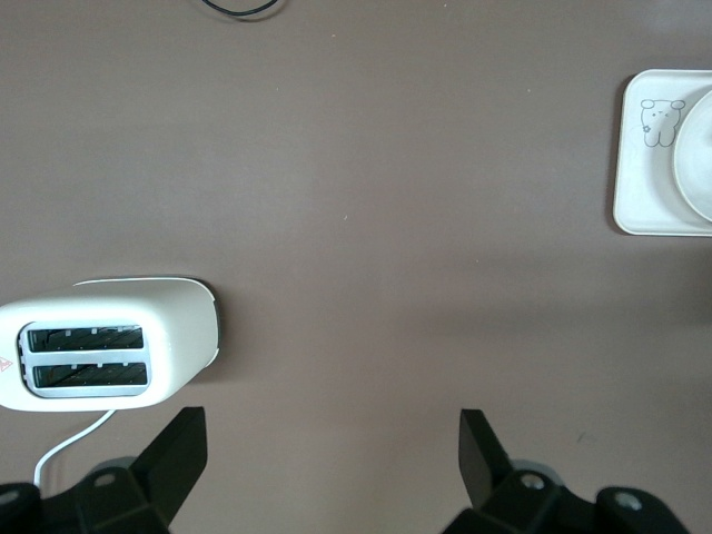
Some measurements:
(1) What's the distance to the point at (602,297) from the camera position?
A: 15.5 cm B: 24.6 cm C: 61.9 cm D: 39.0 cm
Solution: C
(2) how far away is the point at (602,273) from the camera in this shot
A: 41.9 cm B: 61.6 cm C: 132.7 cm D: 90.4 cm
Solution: B
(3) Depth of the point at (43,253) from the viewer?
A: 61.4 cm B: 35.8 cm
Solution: A
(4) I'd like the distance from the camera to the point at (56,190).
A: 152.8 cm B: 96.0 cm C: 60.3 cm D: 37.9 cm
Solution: C
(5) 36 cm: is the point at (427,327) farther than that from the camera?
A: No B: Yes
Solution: B
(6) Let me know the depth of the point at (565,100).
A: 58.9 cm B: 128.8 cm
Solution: A
